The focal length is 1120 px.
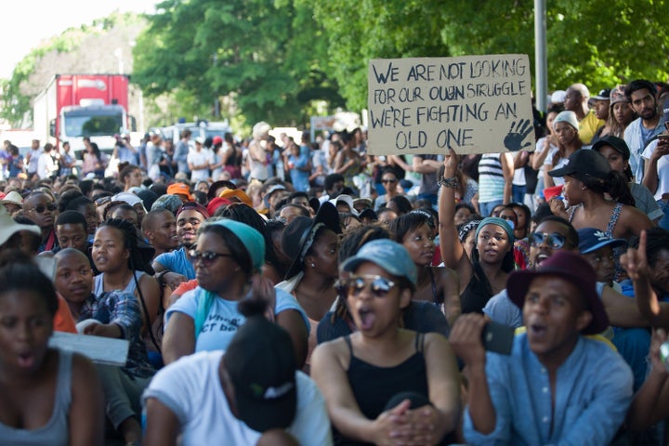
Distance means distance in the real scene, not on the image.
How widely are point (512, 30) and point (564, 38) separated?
6.75ft

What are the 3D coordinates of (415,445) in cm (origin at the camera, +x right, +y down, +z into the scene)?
(32, 89, 446)

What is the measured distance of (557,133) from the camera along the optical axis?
1067 cm

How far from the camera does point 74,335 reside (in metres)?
5.00

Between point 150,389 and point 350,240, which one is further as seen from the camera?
point 350,240

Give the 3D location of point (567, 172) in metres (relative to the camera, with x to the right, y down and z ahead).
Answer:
(1.63, -0.36, 7.83)

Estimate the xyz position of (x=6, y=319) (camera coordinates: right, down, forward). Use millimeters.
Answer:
(-1287, 377, 4371)

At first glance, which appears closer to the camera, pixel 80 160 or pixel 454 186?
pixel 454 186

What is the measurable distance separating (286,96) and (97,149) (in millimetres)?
19668

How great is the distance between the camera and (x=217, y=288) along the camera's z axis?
18.3 ft

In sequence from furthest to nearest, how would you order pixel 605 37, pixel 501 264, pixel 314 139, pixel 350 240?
1. pixel 314 139
2. pixel 605 37
3. pixel 501 264
4. pixel 350 240

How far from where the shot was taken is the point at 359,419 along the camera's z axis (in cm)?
462

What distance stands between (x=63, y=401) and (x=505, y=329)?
1821mm

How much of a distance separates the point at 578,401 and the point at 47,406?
2.19 meters

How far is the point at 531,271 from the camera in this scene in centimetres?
477

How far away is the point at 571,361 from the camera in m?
4.72

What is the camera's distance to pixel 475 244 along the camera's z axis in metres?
7.99

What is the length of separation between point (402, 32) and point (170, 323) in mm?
15672

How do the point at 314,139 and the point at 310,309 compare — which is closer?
the point at 310,309

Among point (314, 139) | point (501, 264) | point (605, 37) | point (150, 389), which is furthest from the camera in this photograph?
point (314, 139)

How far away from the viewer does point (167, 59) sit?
4472 cm

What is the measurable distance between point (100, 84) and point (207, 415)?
3522 cm

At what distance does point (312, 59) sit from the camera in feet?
141
